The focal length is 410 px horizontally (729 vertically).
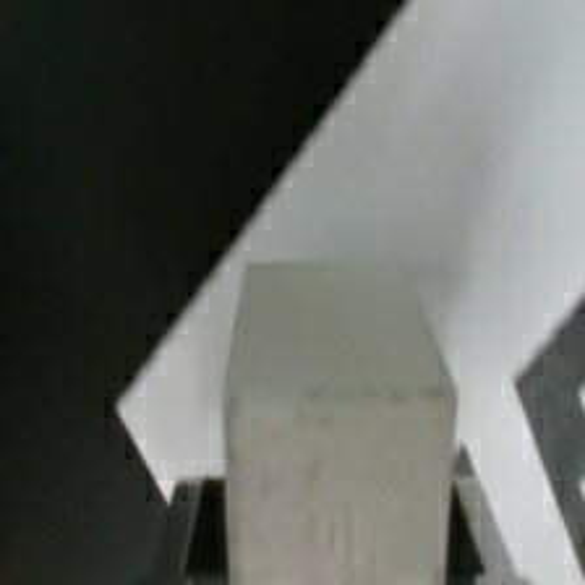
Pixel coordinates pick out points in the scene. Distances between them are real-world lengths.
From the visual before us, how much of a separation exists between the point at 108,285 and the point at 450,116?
0.077 m

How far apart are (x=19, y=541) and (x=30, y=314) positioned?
0.105ft

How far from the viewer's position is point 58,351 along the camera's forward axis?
0.299 ft

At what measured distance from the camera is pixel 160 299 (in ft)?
0.300

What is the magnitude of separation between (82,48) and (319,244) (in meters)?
0.054

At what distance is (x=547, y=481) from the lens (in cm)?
10.4

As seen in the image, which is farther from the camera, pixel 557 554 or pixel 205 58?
pixel 557 554

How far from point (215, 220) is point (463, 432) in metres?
0.066

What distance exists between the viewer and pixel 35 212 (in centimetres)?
8.8

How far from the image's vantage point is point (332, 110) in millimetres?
88

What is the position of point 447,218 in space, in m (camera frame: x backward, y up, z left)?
(-0.093, 0.009, -0.034)

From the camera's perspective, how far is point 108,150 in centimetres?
8.7

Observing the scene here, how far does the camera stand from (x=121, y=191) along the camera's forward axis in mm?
88

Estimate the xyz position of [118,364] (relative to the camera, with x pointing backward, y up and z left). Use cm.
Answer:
(-9.3, -1.0, 4.0)

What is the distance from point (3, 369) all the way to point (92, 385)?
0.019 m

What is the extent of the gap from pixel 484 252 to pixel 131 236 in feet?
0.258

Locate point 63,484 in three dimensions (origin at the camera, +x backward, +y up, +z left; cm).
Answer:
(-9.6, -2.6, 5.4)

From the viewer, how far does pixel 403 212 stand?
0.302 feet

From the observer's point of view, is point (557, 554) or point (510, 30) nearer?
point (510, 30)

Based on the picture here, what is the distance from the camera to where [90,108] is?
0.281 feet
